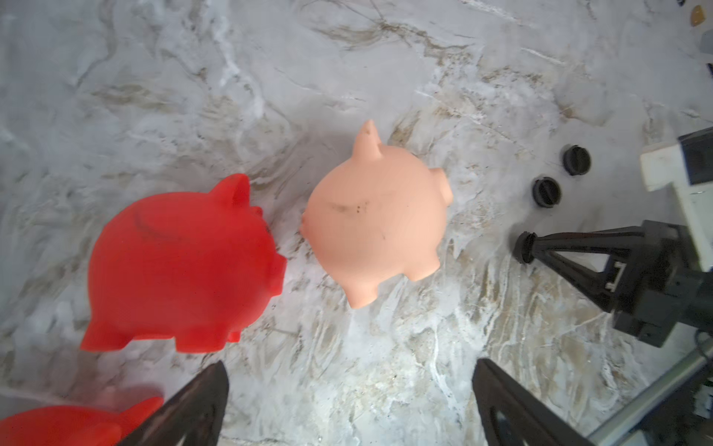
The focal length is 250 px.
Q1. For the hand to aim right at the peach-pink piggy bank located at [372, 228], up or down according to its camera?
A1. Move the hand up.

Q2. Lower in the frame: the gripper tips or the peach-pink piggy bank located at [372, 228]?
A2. The gripper tips are lower in the frame.

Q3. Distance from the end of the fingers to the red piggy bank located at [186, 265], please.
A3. About 11.2cm from the red piggy bank located at [186, 265].

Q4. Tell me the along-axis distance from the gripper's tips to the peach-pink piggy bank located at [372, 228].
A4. 8.8cm or so.

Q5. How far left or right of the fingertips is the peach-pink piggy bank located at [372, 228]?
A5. About 1.4cm to the right.

